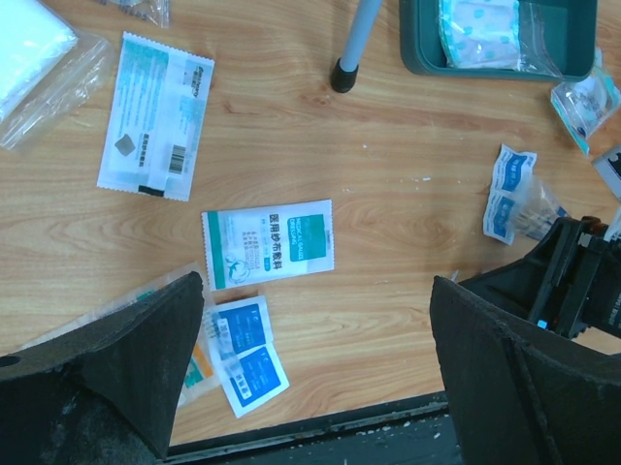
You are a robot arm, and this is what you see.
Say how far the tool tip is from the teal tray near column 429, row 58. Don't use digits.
eleven inches

